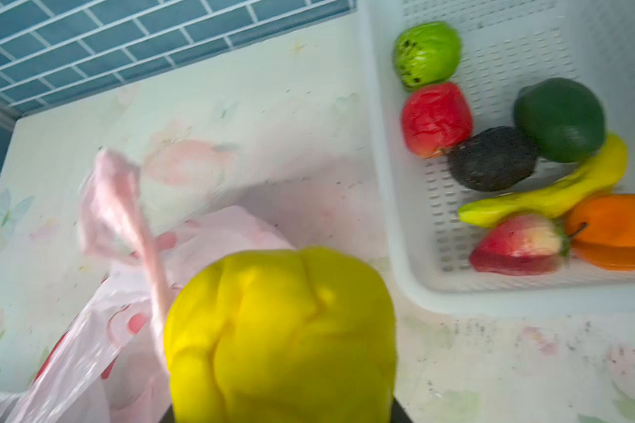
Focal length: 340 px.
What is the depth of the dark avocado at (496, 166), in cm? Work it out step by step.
True size ≈ 5.7 cm
Endpoints: (480, 132), (507, 188)
Size in the image = √((507 − 480)² + (188 − 132)²) = 62 px
Distance = focal length × true size / size in the image = 340 × 5.7 / 62 = 31.3 cm
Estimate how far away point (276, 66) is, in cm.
54.9
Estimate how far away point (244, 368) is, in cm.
7.3
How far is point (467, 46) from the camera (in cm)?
43.1
